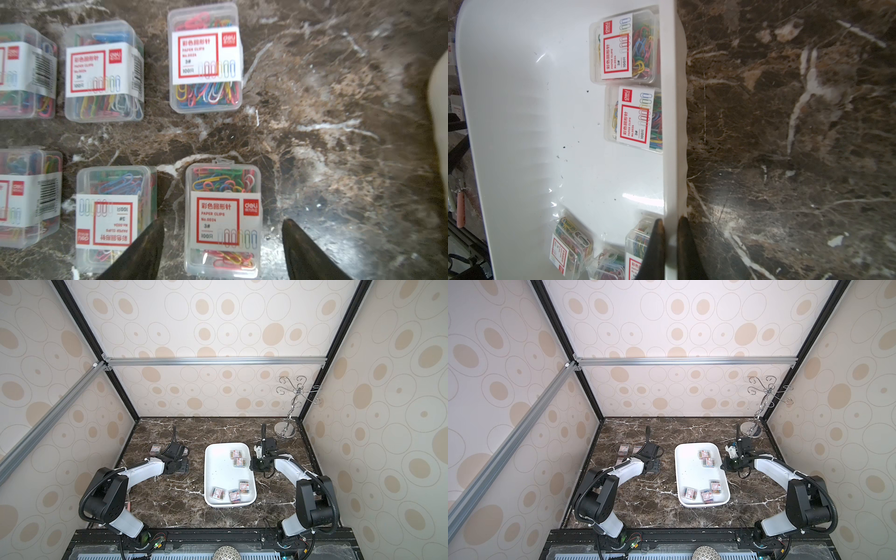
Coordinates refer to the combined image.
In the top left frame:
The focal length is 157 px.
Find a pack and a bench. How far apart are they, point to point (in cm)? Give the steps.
Pack: pixel (223, 218), depth: about 10.5 cm
Bench: pixel (340, 120), depth: about 12.3 cm
Gap in the image plane: about 11.1 cm
Depth gap = 12.3 - 10.5 = 1.8 cm
Total distance = sqrt(gap in the image plane^2 + depth gap^2) = sqrt(11.1^2 + 1.8^2) = 11.2 cm
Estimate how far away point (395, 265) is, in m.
0.116
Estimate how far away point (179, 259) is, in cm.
13.1
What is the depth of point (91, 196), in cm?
11.1
